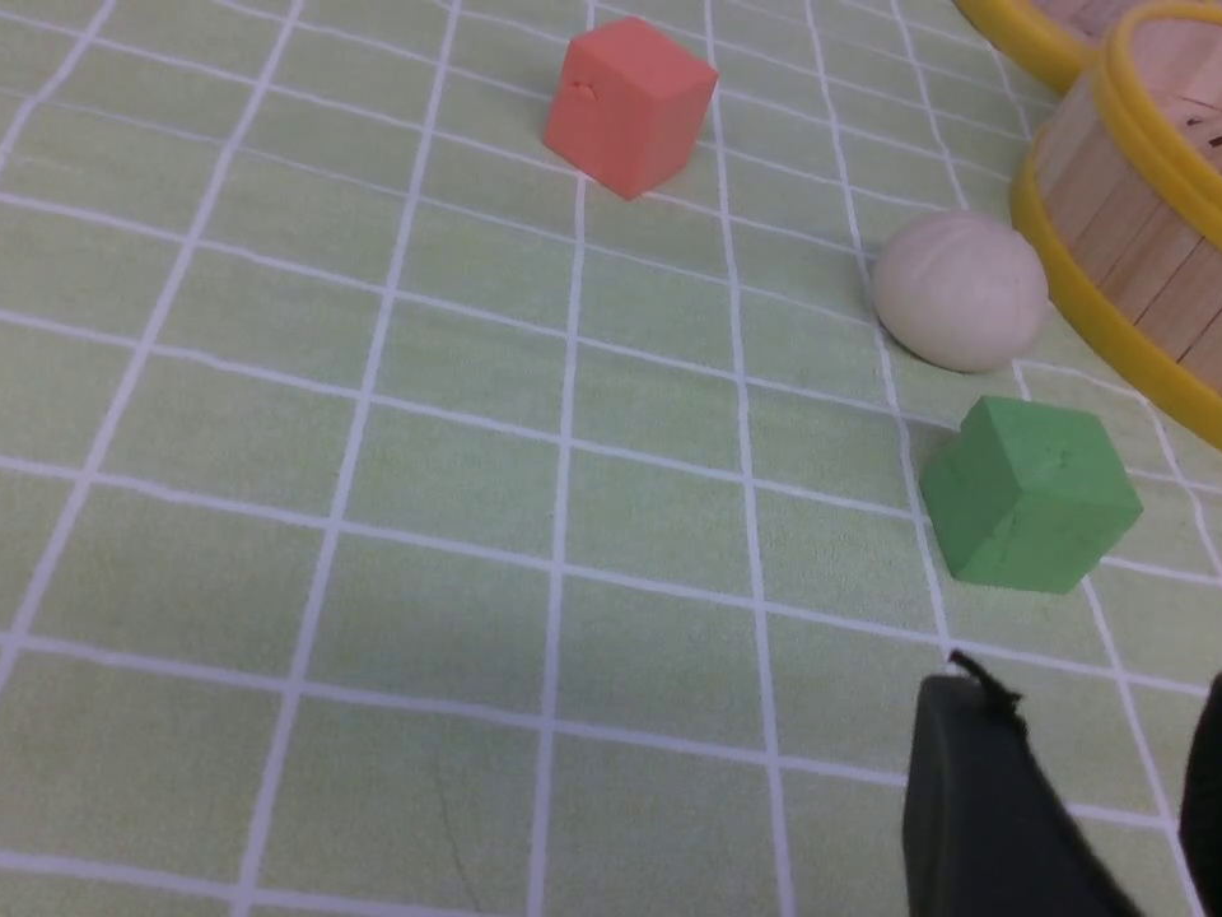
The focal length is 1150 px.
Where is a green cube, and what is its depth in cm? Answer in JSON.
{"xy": [1032, 504], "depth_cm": 27.8}
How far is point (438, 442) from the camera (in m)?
0.271
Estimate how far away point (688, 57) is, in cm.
36.4
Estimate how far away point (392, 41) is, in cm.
38.8
